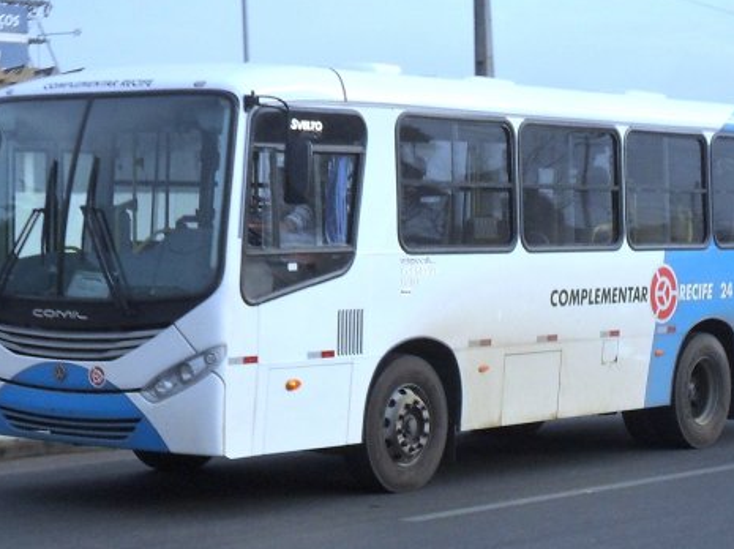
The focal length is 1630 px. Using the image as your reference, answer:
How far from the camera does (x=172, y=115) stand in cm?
1070

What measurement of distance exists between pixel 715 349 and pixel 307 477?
4.24m

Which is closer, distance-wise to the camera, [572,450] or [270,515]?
[270,515]

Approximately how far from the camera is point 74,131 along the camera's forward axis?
11021 millimetres

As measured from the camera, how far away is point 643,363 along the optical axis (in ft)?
45.6

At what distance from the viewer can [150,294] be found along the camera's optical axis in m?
10.4

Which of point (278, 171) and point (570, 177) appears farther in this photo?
point (570, 177)

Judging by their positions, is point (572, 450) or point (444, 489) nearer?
point (444, 489)

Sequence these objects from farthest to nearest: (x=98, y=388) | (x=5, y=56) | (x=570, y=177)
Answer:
(x=5, y=56)
(x=570, y=177)
(x=98, y=388)

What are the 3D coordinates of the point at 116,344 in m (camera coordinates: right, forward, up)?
(-1.61, 10.49, -0.45)

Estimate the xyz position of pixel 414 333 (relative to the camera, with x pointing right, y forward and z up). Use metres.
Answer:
(0.34, 11.70, -0.42)

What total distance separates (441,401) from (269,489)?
4.74 ft

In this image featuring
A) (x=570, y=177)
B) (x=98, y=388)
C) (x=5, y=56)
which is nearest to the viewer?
(x=98, y=388)

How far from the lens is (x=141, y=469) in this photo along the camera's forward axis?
13178 mm

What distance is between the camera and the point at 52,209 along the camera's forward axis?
10.9 m

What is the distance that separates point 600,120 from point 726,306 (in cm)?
238

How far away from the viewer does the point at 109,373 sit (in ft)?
34.4

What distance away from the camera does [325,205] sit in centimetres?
1119

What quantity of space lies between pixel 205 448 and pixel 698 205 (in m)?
6.20

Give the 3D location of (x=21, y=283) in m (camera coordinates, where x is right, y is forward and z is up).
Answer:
(-2.32, 10.98, -0.06)

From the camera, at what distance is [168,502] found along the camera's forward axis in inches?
452

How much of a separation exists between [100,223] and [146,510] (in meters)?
2.00

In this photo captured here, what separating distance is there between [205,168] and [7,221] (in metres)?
1.63
